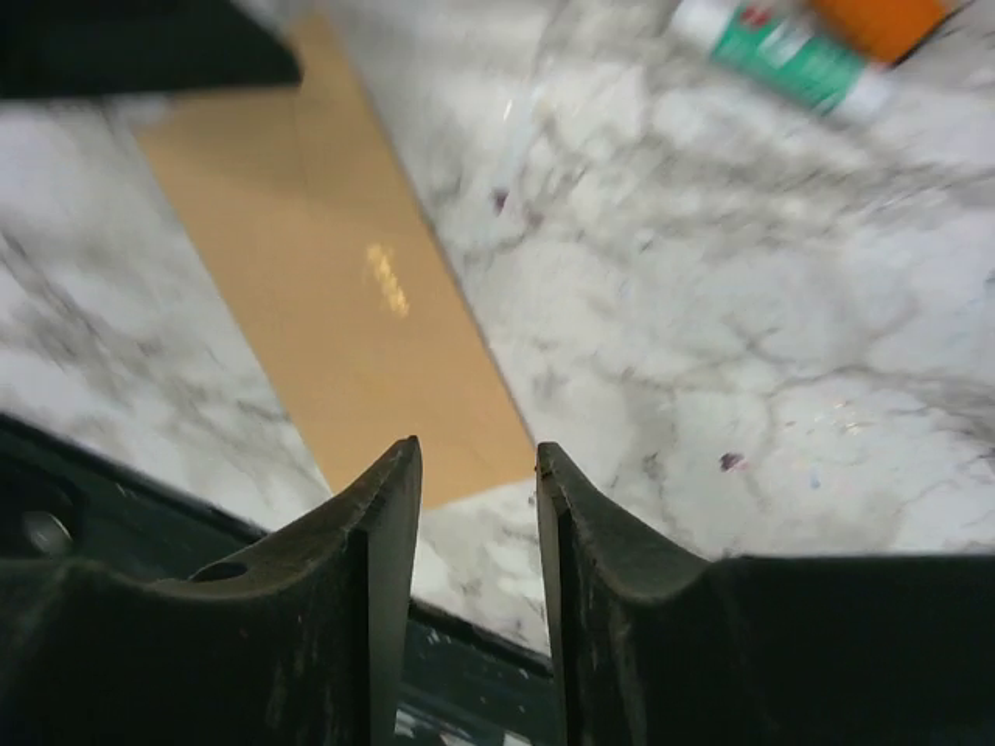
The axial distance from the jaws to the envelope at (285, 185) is 16.0 centimeters.
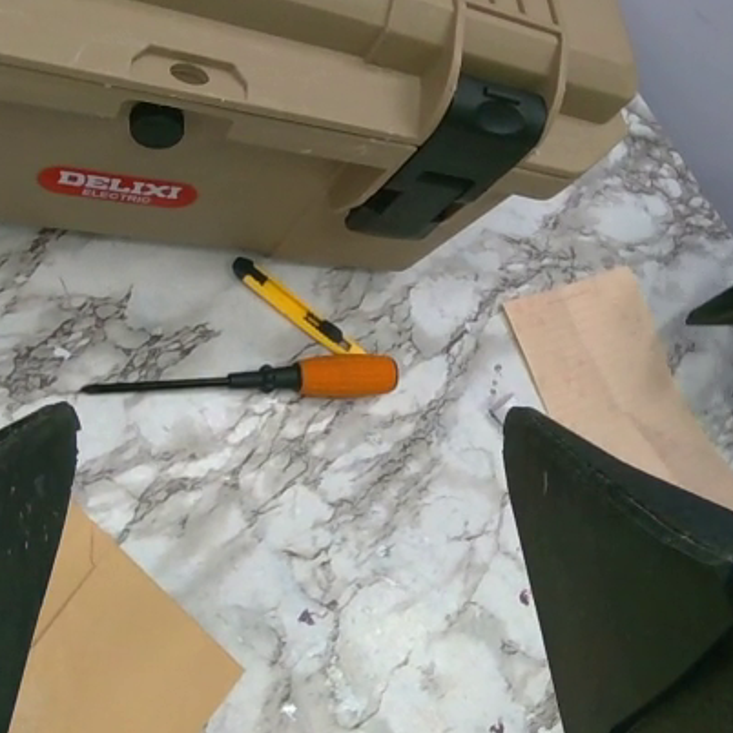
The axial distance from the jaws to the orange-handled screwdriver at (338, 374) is 17.5 centimeters.
